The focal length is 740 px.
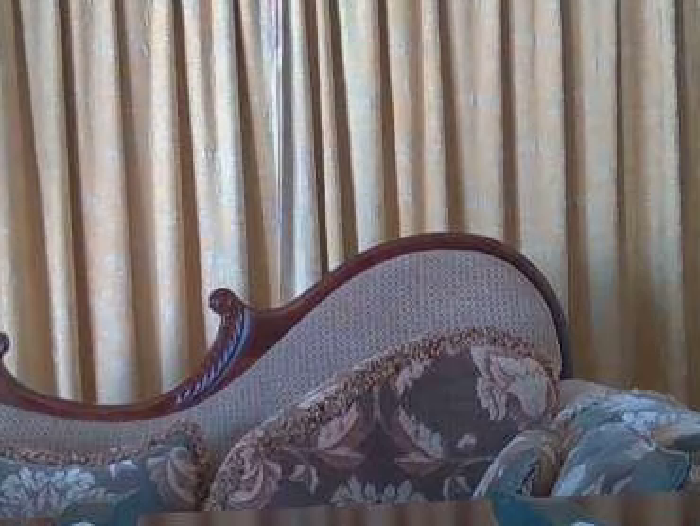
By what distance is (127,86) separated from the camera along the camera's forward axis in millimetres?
2254

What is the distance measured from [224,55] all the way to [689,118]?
1445mm

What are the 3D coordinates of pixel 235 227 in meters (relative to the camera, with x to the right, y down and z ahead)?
(-0.348, -0.104, 2.238)

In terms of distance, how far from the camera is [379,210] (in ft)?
7.720

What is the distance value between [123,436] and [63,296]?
2.522 feet

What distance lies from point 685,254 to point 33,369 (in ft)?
6.740

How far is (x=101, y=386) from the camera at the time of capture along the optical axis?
222.5 cm

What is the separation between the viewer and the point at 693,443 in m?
1.087

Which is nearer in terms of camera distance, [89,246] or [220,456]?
[220,456]

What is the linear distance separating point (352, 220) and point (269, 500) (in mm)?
1128

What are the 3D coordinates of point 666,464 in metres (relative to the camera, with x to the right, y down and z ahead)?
(0.388, 0.249, 0.922)

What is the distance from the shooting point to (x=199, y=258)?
2263 millimetres

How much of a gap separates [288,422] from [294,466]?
0.094m

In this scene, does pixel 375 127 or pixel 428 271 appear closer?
pixel 428 271

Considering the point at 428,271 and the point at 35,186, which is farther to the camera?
the point at 35,186

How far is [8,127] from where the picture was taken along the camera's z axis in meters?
2.223

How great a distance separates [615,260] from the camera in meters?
2.393

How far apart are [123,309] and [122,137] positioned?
52.4 cm

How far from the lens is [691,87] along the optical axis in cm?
243.9

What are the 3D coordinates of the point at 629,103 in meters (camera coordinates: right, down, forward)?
(0.860, -0.490, 2.433)

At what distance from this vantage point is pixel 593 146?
2396 mm
